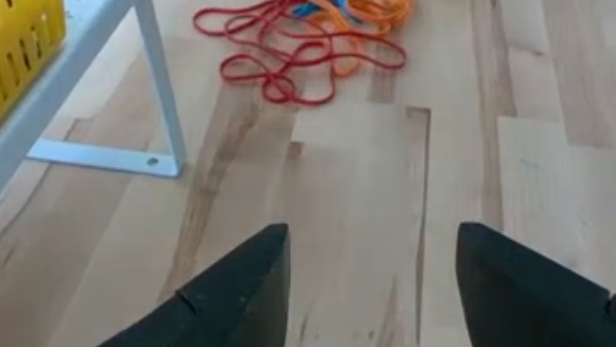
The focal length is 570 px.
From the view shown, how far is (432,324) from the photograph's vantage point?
0.281 meters

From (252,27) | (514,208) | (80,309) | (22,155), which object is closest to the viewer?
(22,155)

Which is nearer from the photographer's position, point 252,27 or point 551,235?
point 551,235

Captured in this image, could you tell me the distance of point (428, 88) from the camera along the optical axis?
394 mm

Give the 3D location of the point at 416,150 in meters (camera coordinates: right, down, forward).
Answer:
(0.068, -0.015, 0.357)

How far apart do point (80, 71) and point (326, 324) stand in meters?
0.162

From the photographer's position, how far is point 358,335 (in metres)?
0.279

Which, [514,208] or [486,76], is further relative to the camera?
[486,76]

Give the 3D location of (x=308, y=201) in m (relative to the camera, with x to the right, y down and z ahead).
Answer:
(0.001, 0.016, 0.333)

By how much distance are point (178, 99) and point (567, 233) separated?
26.1cm

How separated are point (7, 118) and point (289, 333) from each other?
0.162 m

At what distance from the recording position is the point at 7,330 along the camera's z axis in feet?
0.940

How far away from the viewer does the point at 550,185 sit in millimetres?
335

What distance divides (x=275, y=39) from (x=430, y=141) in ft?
0.496

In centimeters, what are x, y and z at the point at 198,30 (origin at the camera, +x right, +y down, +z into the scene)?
(-8.6, -11.2, 44.5)

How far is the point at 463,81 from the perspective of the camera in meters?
0.398

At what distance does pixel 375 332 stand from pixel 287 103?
0.564 feet

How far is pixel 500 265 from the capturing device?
0.087m

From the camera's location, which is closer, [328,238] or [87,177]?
[328,238]

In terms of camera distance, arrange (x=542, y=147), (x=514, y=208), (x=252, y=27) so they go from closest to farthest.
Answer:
(x=514, y=208) → (x=542, y=147) → (x=252, y=27)

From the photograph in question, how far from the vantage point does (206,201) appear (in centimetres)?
33.5

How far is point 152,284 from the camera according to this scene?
0.987ft
